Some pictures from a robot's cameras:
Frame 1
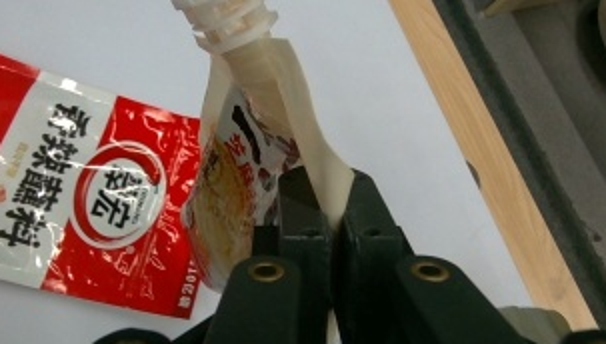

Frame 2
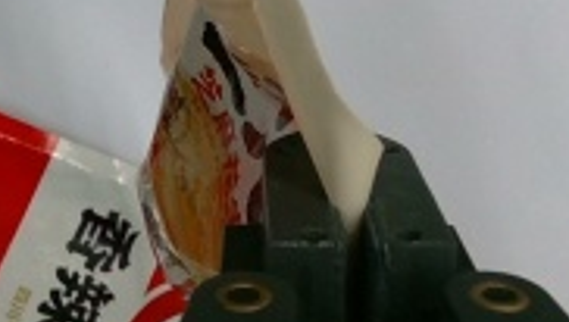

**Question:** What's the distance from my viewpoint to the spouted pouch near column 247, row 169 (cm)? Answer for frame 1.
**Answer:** The picture puts the spouted pouch near column 247, row 169 at a depth of 13.0 cm.

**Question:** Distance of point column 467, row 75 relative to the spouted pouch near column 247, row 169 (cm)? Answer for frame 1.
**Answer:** The vector from the spouted pouch near column 247, row 169 to point column 467, row 75 has a length of 46.6 cm.

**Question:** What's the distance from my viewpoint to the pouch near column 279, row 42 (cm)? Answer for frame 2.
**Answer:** The depth of the pouch near column 279, row 42 is 8.7 cm.

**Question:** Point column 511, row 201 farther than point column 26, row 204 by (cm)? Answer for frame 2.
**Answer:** From the viewpoint, point column 511, row 201 is farther than point column 26, row 204 by approximately 7.6 cm.

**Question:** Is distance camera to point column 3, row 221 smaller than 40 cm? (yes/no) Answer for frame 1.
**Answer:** Yes.

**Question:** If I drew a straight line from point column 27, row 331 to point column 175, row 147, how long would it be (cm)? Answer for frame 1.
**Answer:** In the real scene, point column 27, row 331 and point column 175, row 147 are separated by 16.3 cm, point to point.

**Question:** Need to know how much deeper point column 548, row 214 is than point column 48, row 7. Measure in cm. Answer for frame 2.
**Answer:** Relative to point column 48, row 7, point column 548, row 214 is further back by 4.7 cm.

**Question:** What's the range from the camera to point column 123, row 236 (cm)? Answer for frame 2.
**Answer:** The estimated depth of point column 123, row 236 from the camera is 28.4 cm.

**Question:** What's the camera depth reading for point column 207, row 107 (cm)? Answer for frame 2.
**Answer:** Point column 207, row 107 is at a depth of 13.2 cm.

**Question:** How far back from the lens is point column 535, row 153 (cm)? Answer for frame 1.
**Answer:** Point column 535, row 153 has a depth from the camera of 139.3 cm.

